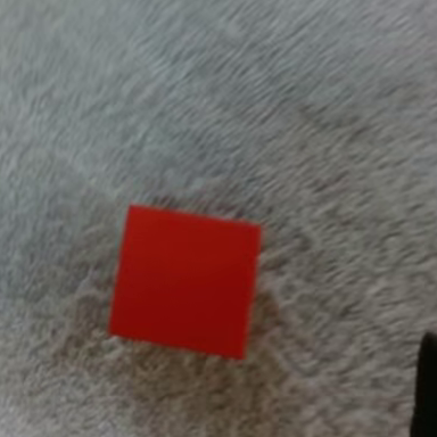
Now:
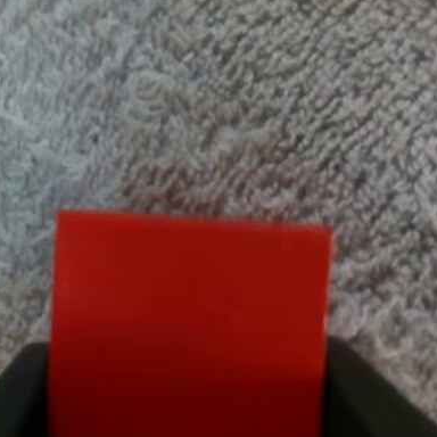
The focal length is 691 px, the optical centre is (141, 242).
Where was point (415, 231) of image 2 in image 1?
[300, 238]
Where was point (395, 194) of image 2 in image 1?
[289, 217]
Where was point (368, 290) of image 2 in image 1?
[273, 270]
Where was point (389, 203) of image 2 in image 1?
[286, 222]
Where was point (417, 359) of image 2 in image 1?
[299, 310]
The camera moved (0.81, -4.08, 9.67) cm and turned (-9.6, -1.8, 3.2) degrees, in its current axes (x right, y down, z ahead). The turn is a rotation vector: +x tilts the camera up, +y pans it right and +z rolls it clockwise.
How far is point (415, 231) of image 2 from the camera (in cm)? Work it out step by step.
Match in image 1: (300, 238)
Lens distortion: small
Corrected for the turn = (300, 238) rotated by (9.6, 1.8, -3.2) degrees = (322, 111)
Parallax in y = 111 - 231 = -120 px
Pixels from centre = 111 - 242 = -131 px
Depth = (focal length * move down - pixels from centre * move ahead) / parallax = (691 * (-4.08) - (-131) * 9.67) / (-120) = (-2819.28 - (-1266.77)) / (-120) = -1552.51 / (-120) = 12.9 cm
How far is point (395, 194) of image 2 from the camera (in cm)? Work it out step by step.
Match in image 1: (289, 217)
Lens distortion: small
Corrected for the turn = (289, 217) rotated by (9.6, 1.8, -3.2) degrees = (310, 89)
Parallax in y = 89 - 194 = -105 px
Pixels from centre = 89 - 242 = -153 px
Depth = (focal length * move down - pixels from centre * move ahead) / parallax = (691 * (-4.08) - (-153) * 9.67) / (-105) = (-2819.28 - (-1479.51)) / (-105) = -1339.77 / (-105) = 12.8 cm
